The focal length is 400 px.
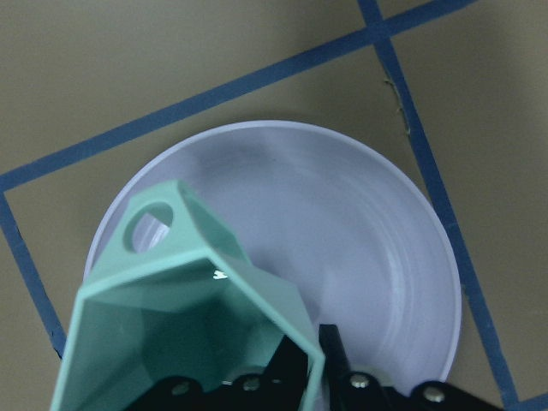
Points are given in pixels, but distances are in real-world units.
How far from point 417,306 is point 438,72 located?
0.133 m

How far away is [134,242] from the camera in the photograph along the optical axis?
0.221 metres

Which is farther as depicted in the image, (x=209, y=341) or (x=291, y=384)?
(x=209, y=341)

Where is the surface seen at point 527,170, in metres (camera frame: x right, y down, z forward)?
(0.143, -0.019, 0.225)

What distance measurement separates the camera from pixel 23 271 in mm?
237

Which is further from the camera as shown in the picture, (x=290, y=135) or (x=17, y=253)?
(x=17, y=253)

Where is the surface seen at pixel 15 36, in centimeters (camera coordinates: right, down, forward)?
(-14.9, -9.6, 22.4)

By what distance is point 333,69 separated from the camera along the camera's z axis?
0.222 meters

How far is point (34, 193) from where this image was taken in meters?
0.232

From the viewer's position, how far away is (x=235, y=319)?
22.5cm

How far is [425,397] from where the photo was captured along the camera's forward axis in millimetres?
105

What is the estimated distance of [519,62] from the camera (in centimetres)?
22.0

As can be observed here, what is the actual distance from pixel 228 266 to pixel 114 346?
0.052m

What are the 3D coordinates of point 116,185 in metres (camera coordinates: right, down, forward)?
(-0.093, -0.011, 0.230)

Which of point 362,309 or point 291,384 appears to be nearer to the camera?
point 291,384

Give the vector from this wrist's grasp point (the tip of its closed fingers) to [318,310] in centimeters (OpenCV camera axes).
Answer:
(1.2, 0.3, 7.1)

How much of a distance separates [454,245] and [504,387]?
0.093m

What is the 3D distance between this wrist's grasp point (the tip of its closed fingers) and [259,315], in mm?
68

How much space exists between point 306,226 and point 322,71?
0.088 meters

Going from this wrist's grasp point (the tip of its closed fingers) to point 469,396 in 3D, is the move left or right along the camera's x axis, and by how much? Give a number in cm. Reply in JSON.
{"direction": "right", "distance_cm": 3.9}

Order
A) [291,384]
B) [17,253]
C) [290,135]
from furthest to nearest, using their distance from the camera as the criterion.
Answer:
[17,253], [290,135], [291,384]

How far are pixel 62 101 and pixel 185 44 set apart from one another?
0.256ft

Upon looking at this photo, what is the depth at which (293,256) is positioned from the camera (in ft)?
0.753

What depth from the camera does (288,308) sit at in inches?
6.27

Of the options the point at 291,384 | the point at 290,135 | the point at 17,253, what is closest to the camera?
the point at 291,384

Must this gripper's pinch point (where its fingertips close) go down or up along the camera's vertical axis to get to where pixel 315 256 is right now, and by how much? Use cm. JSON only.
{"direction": "up", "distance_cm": 2.9}
